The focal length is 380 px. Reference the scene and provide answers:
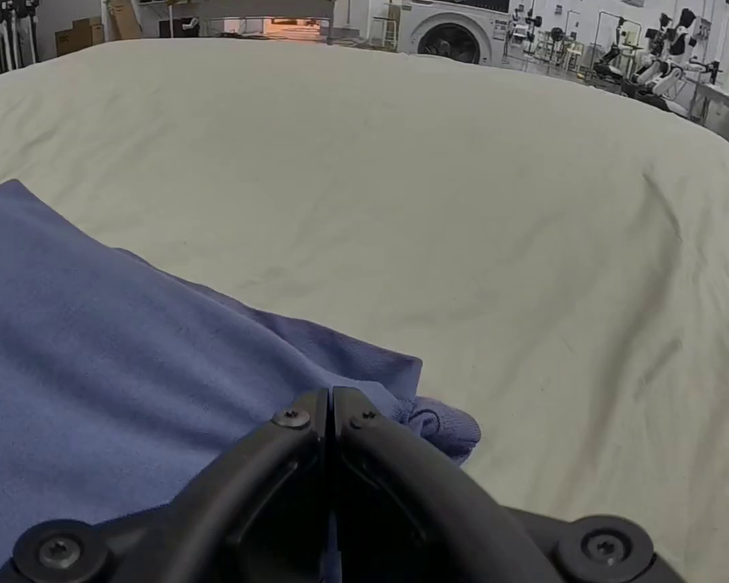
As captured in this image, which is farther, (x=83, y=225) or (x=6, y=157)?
(x=6, y=157)

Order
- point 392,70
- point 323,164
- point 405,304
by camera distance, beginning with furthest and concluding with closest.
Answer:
point 392,70
point 323,164
point 405,304

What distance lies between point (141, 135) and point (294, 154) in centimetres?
15.8

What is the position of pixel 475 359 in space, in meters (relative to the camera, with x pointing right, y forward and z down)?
(0.051, 0.172, 0.032)

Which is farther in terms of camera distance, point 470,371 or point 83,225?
point 83,225

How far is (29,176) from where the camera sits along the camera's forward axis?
234mm

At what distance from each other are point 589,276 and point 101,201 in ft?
1.083

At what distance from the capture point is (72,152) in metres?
0.268

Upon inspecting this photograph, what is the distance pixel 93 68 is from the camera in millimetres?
551

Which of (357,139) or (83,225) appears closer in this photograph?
(83,225)

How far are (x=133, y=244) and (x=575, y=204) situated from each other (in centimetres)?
32.4

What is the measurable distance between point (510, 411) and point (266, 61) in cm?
69.8

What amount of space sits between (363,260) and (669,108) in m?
5.249

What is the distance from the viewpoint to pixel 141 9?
159.58 inches

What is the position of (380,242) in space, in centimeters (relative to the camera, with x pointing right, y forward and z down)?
(1.0, 22.2, -2.8)

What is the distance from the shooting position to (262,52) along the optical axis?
0.691 meters

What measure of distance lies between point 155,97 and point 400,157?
1.103 ft

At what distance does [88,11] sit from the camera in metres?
3.365

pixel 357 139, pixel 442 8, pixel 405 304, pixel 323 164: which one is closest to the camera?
pixel 405 304

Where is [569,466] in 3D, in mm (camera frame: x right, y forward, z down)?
(83, 135, 74)

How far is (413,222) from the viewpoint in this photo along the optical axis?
0.239 m

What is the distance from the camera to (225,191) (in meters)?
0.245

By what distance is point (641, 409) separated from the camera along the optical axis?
152mm
